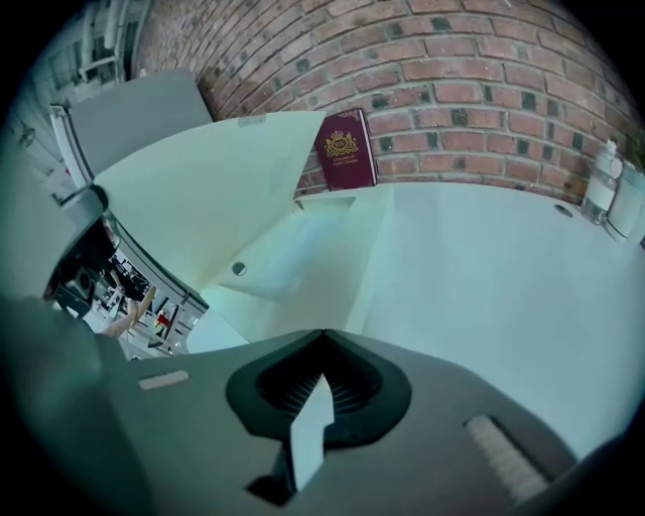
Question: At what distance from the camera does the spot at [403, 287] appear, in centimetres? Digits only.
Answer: 17.4

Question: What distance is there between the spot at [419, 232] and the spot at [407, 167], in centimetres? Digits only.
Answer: 24.2

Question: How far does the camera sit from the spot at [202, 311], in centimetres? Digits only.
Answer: 47.7

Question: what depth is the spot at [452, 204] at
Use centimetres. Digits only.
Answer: 25.1

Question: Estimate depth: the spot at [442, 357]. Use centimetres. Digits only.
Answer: 10.7

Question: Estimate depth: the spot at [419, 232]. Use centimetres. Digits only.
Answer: 22.9

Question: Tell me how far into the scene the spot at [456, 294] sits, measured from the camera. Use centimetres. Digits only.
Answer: 14.1

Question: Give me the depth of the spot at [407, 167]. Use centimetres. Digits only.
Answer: 35.1

